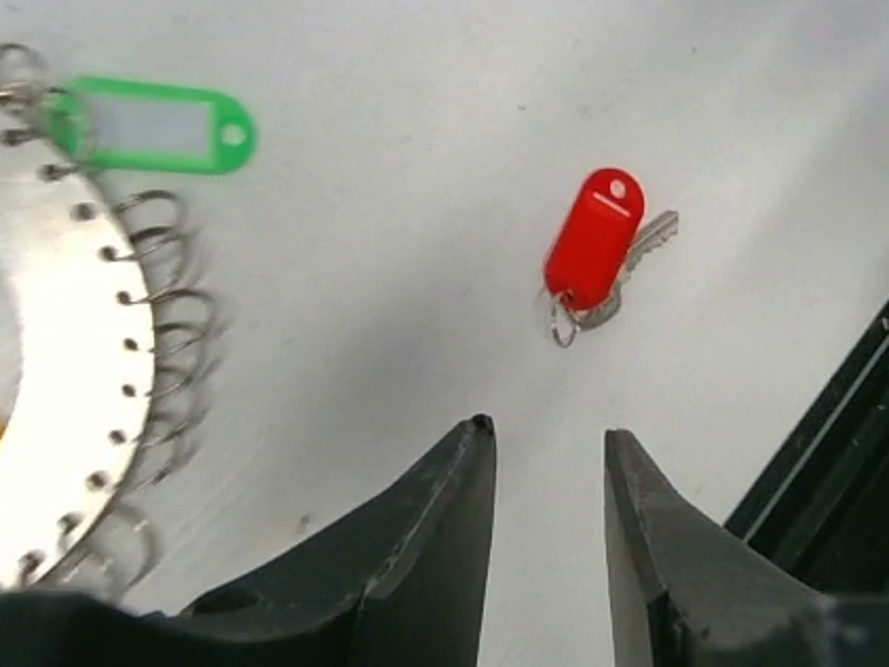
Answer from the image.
Q: Would light from a torch held at the small red key tag seen at (588,254) have to travel right or left across the picture to reach the green tag seen at (231,131)?
A: left
Q: A gripper sweeps horizontally across the image from the left edge to the right edge. Which does it pass first, the green tag seen at (231,131) or the small red key tag seen at (588,254)?
A: the green tag
Q: Turn the image a quarter turn anticlockwise: which of the small red key tag seen at (588,254) or the green tag seen at (231,131) is then nearer the right-hand edge?
A: the small red key tag
